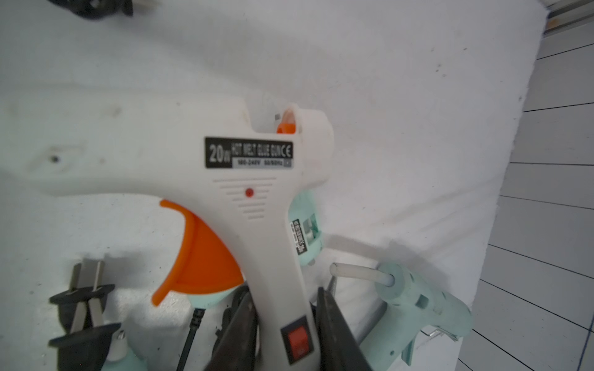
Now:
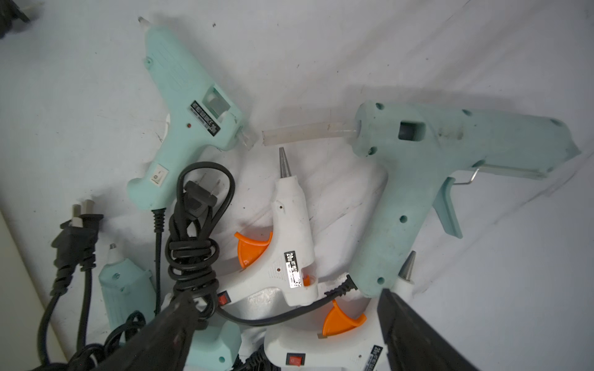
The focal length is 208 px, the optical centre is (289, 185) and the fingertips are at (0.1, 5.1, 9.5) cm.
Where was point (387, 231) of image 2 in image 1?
[379, 358]
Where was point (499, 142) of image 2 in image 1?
[451, 319]
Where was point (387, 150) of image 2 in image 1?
[404, 308]
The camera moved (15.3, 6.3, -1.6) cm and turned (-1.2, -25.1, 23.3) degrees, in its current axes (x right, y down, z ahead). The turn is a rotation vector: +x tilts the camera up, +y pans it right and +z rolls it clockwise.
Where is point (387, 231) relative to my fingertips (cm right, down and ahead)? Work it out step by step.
Same point in image 1: (379, 358)
Lens distortion: small
Corrected for the turn = (379, 358) rotated by (1.2, 25.1, -23.3) degrees = (626, 338)
Parallax in x = 626 - 387 = 239 px
Pixels from centre = 626 - 289 = 337 px
Depth = (focal length × move right - pixels from centre × move ahead) / parallax = (208 × 15.3 - 337 × (-1.6)) / 239 = (3182.4 - (-539.2)) / 239 = 3721.6 / 239 = 15.6 cm
Right of the camera ≈ 7.3 cm
Down from the camera ≈ 3.2 cm
Offset = (right, down, depth) - fingertips = (7.3, 3.2, 15.6) - (0.1, 5.1, 9.5) = (7.2, -1.9, 6.1) cm
Would closing now pinch that exact spot? no
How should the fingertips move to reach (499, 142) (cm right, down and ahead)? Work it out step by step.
Same point in image 1: (451, 319)
Lens distortion: small
Corrected for the turn = (451, 319) rotated by (1.2, 25.1, -23.3) degrees = (791, 259)
Parallax in x = 791 - 499 = 292 px
Pixels from centre = 791 - 289 = 502 px
Depth = (focal length × move right - pixels from centre × move ahead) / parallax = (208 × 15.3 - 502 × (-1.6)) / 292 = (3182.4 - (-803.2)) / 292 = 3985.6 / 292 = 13.6 cm
Right of the camera = (x - centre x) × depth / focal length = (499 - 289) × 13.6 / 208 = 13.7 cm
Down from the camera = (y - centre y) × depth / focal length = (142 - 185) × 13.6 / 208 = -2.8 cm
Offset = (right, down, depth) - fingertips = (13.7, -2.8, 13.6) - (0.1, 5.1, 9.5) = (13.6, -7.9, 4.1) cm
Would closing now pinch that exact spot? no
